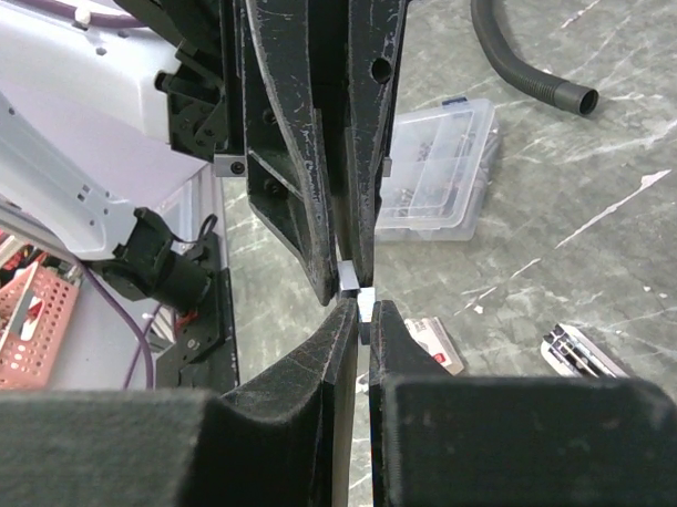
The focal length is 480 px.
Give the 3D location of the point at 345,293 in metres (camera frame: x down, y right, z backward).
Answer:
(0.013, 0.002, -0.152)

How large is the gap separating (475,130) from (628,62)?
0.495 ft

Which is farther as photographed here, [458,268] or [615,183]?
[458,268]

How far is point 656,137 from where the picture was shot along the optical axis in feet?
1.16

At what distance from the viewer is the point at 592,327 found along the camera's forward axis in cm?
31.4

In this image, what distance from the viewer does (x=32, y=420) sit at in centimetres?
3.4

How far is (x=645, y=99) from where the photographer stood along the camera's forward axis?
0.38m

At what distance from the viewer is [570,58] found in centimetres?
45.2

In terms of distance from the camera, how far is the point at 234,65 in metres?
0.20

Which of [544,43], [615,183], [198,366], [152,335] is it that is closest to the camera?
[615,183]

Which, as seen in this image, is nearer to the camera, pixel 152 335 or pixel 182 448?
pixel 182 448

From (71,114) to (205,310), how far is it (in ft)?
1.26

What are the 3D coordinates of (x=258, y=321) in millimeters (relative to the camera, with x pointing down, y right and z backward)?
(76, -87, -547)

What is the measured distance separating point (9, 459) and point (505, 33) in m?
0.61

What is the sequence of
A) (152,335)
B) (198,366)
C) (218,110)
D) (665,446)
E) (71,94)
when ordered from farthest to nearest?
(152,335), (198,366), (71,94), (218,110), (665,446)

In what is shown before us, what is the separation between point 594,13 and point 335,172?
1.462 feet

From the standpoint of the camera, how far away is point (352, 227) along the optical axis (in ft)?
0.52

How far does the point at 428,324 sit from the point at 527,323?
77mm

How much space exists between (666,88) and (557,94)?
86 mm

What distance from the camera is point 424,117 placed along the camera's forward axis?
0.48 m

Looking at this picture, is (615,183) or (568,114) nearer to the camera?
(615,183)

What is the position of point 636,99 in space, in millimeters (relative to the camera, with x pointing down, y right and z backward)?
(-131, 252, -381)

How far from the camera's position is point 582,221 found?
358 millimetres
